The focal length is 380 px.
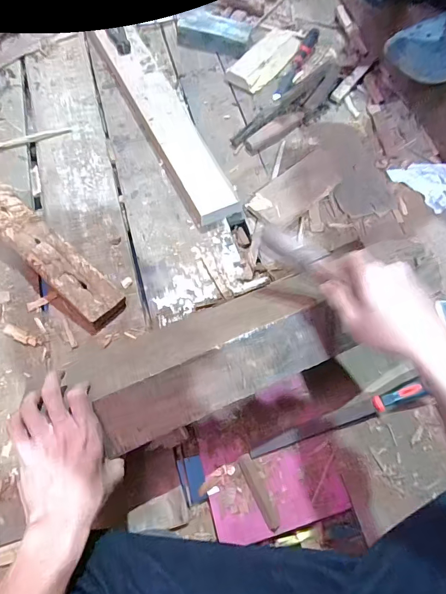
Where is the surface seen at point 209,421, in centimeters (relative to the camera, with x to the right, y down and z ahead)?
(-2.1, 18.7, 57.0)

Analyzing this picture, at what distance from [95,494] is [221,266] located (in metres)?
0.404

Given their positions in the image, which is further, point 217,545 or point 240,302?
point 240,302

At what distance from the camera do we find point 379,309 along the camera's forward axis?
1.067 feet

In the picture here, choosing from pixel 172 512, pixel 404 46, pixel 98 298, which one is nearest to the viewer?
pixel 172 512

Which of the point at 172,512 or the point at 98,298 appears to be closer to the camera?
the point at 172,512

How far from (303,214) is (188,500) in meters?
0.524

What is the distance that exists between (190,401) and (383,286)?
24.2cm

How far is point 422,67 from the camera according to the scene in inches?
27.76

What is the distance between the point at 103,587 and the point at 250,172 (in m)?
0.676

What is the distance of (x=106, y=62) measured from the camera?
0.854m

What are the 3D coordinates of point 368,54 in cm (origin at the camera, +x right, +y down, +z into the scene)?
(35.5, -59.1, 93.1)

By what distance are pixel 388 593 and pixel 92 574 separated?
29.1 centimetres

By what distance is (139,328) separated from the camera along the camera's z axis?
1.982 ft

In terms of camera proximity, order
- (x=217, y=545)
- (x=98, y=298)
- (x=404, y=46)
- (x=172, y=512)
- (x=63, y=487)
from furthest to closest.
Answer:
(x=404, y=46), (x=98, y=298), (x=172, y=512), (x=217, y=545), (x=63, y=487)

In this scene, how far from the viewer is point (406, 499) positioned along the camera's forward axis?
531 millimetres

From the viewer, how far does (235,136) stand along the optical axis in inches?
30.99

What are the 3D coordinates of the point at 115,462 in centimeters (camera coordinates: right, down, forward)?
(-11.8, 18.2, 41.9)

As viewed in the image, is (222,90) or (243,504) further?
(222,90)

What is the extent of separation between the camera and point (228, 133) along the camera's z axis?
0.796m

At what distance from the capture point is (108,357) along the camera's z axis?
0.490 metres

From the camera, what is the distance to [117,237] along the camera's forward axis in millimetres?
686

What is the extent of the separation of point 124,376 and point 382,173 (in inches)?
25.31
